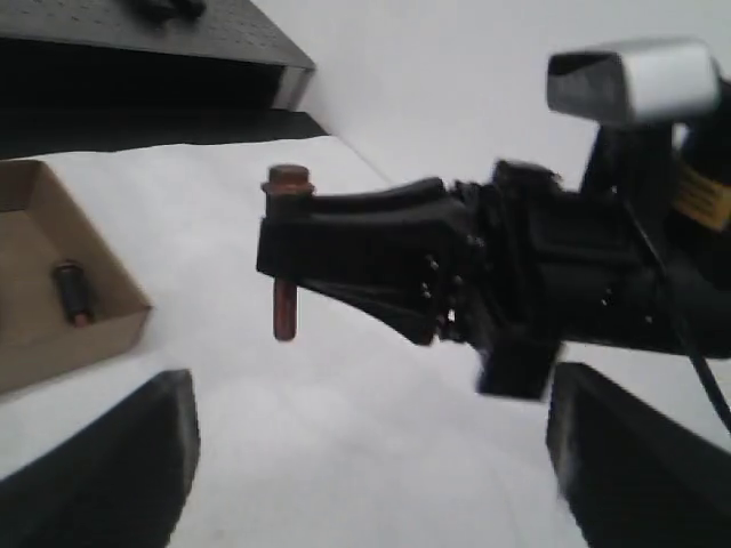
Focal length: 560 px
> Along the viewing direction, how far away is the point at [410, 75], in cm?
78.4
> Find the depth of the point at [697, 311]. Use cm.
20.9
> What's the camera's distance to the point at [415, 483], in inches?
18.4
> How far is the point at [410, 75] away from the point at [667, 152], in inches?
24.5
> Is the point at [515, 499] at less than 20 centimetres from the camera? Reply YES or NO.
NO
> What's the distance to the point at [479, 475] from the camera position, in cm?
51.2
